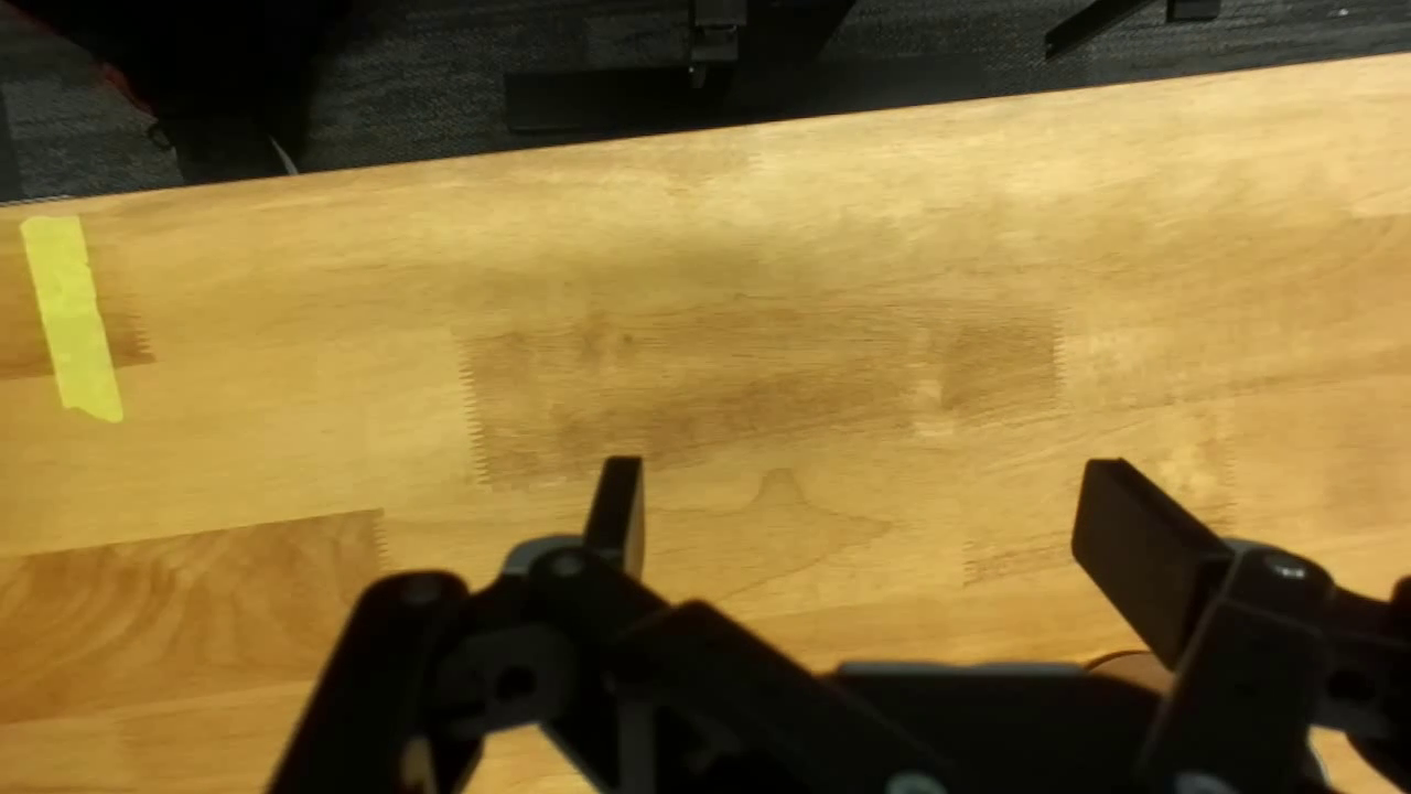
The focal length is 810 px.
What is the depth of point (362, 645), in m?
0.097
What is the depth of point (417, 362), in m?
0.359
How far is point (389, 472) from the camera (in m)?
0.364
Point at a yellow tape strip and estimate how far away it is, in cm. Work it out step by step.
Location: (72, 321)
Endpoints: (48, 216), (94, 417)
Apparent span = sqrt((94 - 48)^2 + (417 - 216)^2) = 206 px
Real span ≈ 8.8 cm
Depth = focal length * real span / apparent span = 810 * 8.8 / 206 = 34.6 cm
